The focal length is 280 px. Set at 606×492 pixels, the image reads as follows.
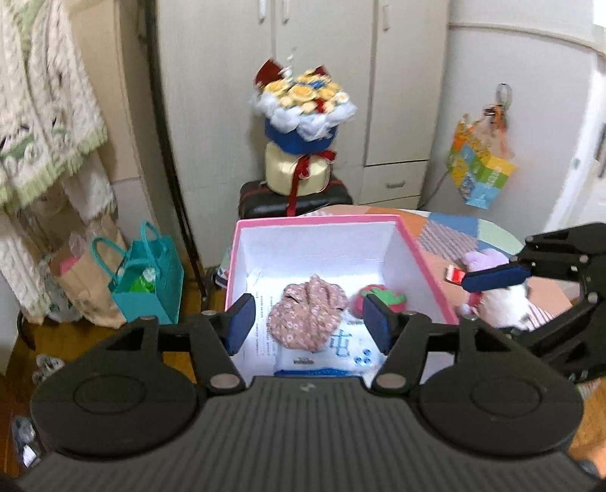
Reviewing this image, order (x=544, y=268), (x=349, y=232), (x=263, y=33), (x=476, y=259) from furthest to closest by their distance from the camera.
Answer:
1. (x=263, y=33)
2. (x=476, y=259)
3. (x=349, y=232)
4. (x=544, y=268)

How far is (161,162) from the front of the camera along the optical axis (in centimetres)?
107.9

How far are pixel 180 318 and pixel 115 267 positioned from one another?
340mm

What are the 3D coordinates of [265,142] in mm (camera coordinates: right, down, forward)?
(-138, -312, 931)

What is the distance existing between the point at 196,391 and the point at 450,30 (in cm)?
136.0

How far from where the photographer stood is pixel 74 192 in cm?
75.8

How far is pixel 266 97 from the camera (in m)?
0.621

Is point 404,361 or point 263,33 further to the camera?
point 263,33

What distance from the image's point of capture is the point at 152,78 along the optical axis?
509 millimetres

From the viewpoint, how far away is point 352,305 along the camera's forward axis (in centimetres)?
34.9

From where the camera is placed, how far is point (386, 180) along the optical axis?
119.7 cm

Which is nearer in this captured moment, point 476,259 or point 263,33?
point 476,259

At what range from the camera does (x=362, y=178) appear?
1.146 m

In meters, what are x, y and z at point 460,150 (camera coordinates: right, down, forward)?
(0.554, -0.297, 0.878)

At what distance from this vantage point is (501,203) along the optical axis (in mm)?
815

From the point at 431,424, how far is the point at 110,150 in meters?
1.161

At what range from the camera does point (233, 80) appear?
0.767 m

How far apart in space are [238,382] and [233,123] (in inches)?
35.99

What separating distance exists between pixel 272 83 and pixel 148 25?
355 mm

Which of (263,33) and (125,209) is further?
(125,209)

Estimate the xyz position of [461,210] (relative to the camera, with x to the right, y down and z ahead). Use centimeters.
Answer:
(65.7, -9.7, 106.5)

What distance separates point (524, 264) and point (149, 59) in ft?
2.414

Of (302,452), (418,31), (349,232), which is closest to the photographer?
(302,452)
